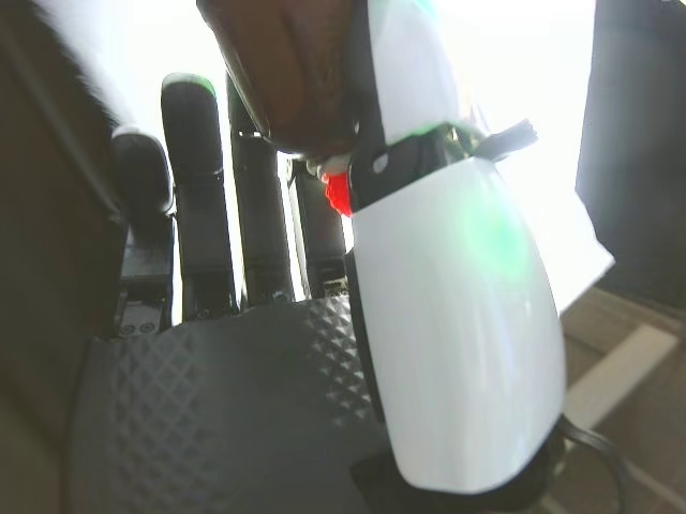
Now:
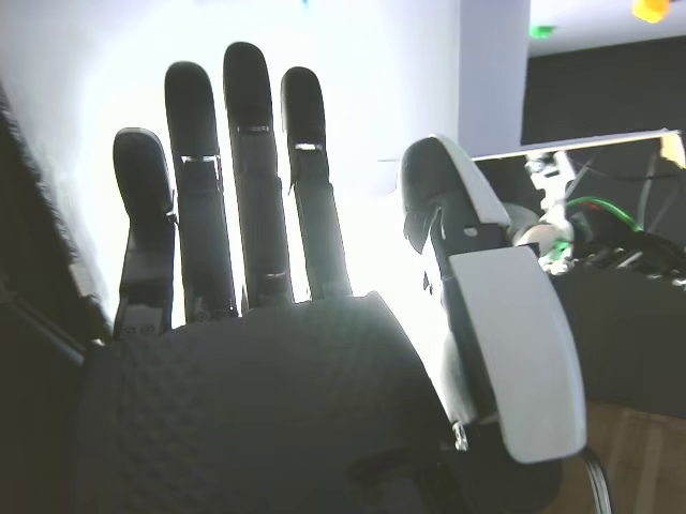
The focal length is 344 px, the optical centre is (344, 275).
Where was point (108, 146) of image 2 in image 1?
[129, 16]
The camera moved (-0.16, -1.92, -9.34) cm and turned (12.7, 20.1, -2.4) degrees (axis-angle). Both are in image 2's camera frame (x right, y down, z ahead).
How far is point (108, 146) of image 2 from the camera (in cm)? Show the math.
Match in image 1: (129, 16)
Lens distortion: too large to triangulate
Estimated depth ≈ 26.2 cm
